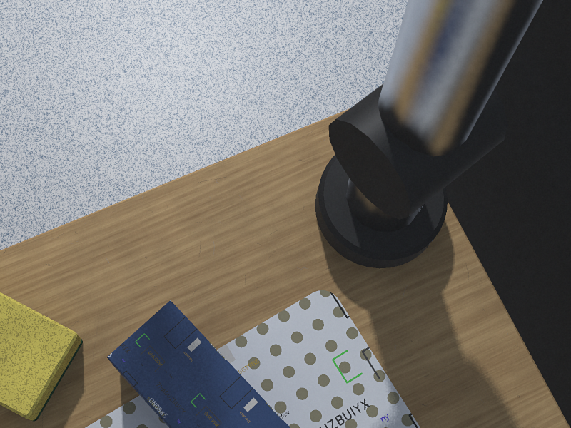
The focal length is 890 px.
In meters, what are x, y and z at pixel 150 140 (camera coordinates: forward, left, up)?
(1.605, 0.245, 0.134)

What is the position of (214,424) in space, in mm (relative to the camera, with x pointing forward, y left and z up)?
(616, 49, -146)

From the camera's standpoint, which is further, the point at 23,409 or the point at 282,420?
the point at 23,409

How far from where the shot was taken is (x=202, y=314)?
722 millimetres

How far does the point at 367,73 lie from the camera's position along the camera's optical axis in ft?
5.50

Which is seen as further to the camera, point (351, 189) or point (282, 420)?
point (351, 189)

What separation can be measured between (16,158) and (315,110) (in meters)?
0.55

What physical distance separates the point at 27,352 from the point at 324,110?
1.05 meters

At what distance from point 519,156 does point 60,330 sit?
19.39 inches

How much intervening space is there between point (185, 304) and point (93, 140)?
0.94 meters

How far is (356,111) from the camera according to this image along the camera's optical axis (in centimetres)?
57.6

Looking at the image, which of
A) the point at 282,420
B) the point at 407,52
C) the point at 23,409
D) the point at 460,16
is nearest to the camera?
the point at 460,16

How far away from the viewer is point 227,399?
2.039 ft

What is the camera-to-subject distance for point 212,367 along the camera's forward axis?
0.63m

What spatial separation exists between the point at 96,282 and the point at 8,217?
0.88 meters

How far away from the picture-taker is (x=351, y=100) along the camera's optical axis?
5.434 feet

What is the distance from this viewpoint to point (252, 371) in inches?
27.96

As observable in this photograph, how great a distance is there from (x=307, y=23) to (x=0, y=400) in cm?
118.4

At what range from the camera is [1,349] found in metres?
0.67

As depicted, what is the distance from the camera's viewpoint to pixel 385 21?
5.619ft

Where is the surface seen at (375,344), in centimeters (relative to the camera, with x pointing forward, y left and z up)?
(72.4, -7.3, -10.7)

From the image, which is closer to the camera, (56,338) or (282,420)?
(282,420)

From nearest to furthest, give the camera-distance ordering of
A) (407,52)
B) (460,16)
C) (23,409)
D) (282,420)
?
(460,16) < (407,52) < (282,420) < (23,409)
